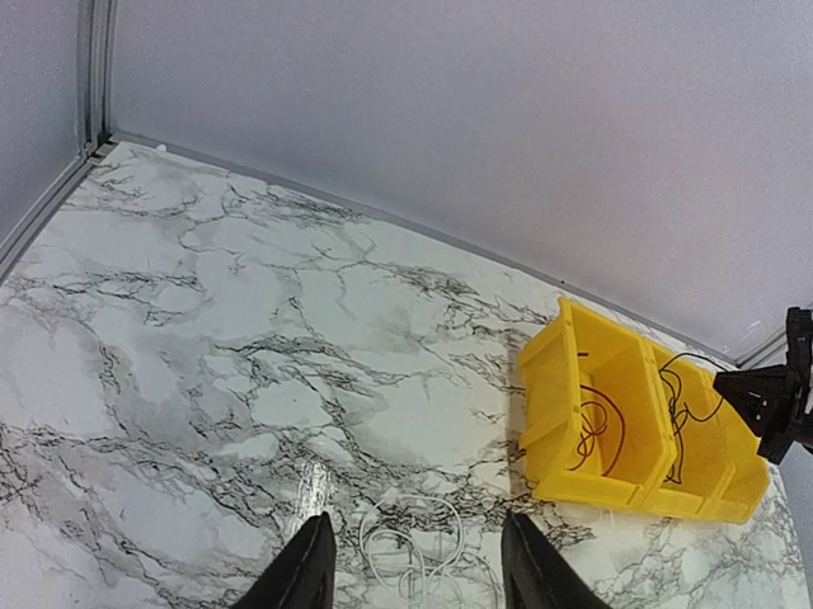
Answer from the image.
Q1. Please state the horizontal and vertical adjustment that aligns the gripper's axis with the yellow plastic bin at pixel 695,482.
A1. Right by 31.2 centimeters, then down by 24.4 centimeters

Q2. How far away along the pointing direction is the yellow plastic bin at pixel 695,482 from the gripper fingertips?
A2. About 20.7 centimeters

